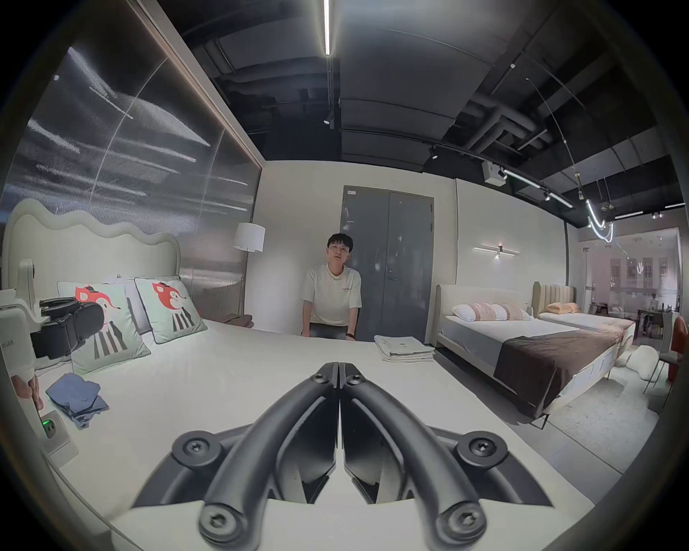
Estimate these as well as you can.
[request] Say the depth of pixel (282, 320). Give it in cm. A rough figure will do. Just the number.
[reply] 279
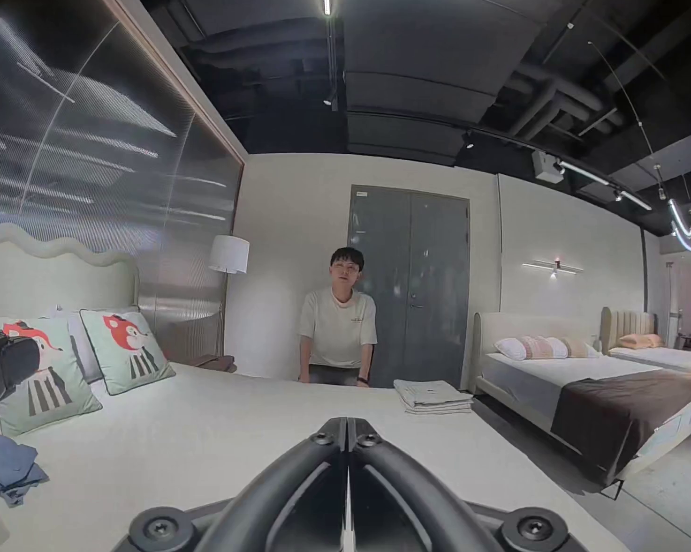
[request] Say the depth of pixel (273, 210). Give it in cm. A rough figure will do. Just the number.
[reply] 299
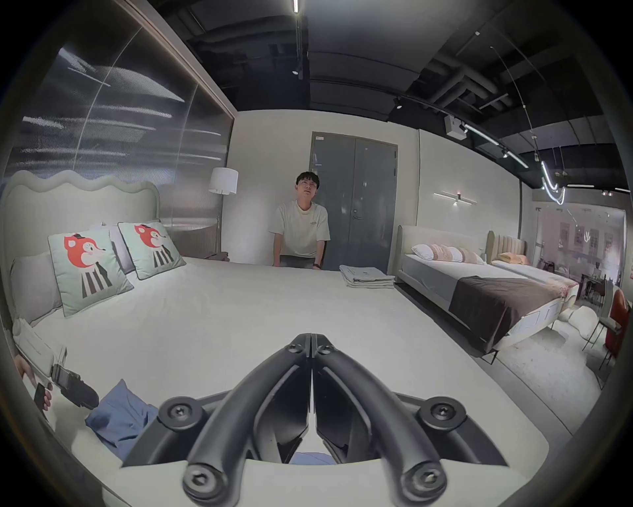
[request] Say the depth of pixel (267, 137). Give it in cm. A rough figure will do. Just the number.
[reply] 256
